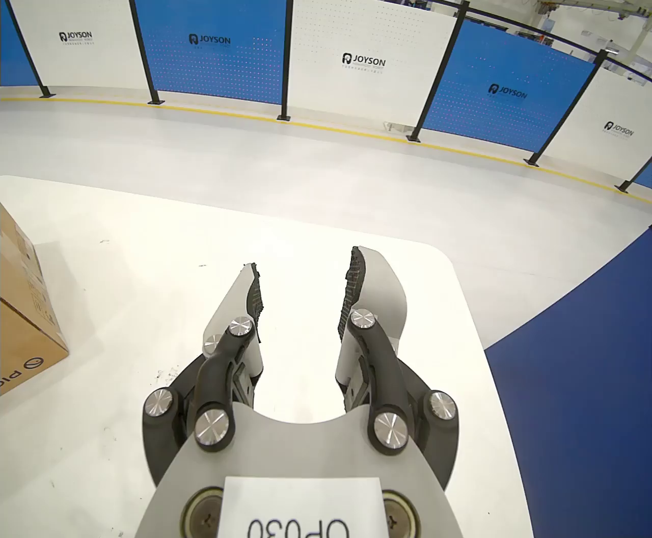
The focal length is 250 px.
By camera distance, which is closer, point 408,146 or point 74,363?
point 74,363

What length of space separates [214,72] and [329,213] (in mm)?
1984

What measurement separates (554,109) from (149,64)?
392.4cm

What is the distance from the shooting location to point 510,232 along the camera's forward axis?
5.272 ft

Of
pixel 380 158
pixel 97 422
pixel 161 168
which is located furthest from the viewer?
pixel 380 158

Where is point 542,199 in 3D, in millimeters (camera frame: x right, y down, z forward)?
(2034, -565, 1982)

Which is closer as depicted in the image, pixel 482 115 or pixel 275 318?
pixel 275 318

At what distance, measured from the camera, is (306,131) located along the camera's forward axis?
2334 mm

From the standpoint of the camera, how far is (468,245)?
1457 mm

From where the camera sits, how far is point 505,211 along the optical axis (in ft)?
5.803

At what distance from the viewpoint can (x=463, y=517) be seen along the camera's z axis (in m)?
0.219

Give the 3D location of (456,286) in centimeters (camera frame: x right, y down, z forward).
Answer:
(25.1, 3.9, 41.2)

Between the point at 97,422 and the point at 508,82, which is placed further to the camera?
the point at 508,82

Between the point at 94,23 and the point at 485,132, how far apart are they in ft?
12.567

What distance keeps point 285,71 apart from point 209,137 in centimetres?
95.4

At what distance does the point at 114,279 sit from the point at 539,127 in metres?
3.476

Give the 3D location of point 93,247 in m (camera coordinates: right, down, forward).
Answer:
(-0.343, -0.027, 0.386)

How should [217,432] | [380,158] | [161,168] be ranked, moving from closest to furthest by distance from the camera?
1. [217,432]
2. [161,168]
3. [380,158]

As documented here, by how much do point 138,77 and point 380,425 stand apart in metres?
3.409

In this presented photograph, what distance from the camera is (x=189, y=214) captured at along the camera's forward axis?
0.459 metres

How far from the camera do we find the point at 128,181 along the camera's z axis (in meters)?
1.580

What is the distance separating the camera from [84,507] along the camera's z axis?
19.6 cm

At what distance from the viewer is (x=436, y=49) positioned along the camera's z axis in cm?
194.1
